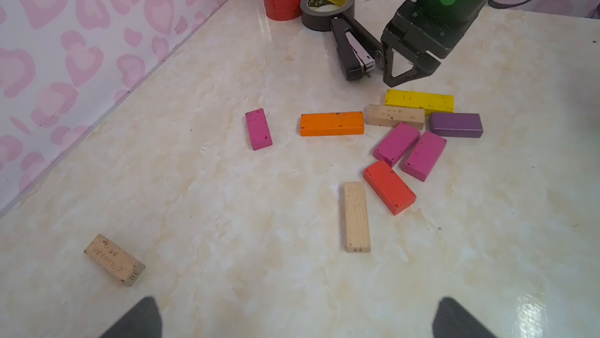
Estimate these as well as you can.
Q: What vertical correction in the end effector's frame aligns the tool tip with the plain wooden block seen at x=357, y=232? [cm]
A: Move 14 cm down.
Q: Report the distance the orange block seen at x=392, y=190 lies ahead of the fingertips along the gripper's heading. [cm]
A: Roughly 22 cm ahead of the tips.
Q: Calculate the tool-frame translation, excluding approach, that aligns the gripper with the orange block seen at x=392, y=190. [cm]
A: Go 11 cm right and 11 cm down.
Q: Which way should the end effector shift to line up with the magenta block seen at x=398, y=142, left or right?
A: Right!
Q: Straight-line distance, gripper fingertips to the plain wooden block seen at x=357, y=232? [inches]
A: approx 9 in
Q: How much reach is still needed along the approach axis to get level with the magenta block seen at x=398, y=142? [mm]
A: Roughly 276 mm ahead of the tips.
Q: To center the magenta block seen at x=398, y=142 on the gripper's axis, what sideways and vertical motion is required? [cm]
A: It's 13 cm right and 8 cm down.
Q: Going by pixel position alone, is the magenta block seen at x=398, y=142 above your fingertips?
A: Yes.
